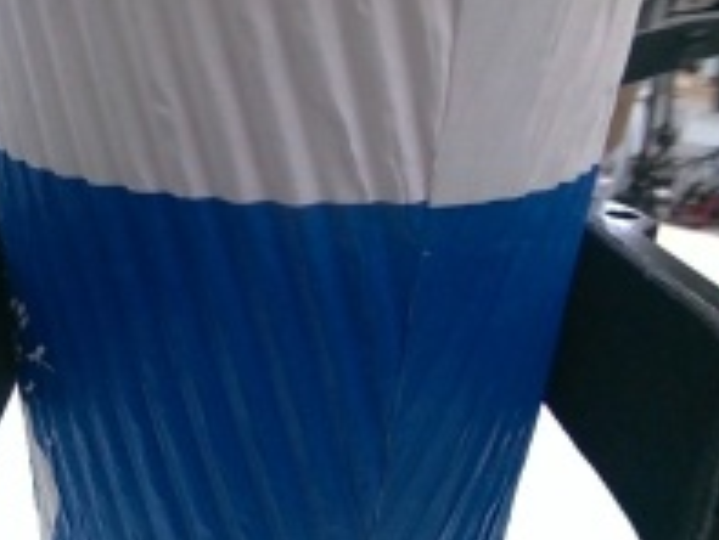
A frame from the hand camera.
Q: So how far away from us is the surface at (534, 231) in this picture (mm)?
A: 72 millimeters.
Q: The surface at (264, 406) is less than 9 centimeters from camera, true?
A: Yes.
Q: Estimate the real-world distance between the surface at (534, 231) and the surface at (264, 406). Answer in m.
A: 0.028 meters.
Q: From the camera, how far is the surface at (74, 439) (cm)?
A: 7.7 centimeters.
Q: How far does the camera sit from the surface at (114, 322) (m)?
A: 0.067 meters.
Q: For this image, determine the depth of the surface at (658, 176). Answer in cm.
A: 192.3 centimeters.
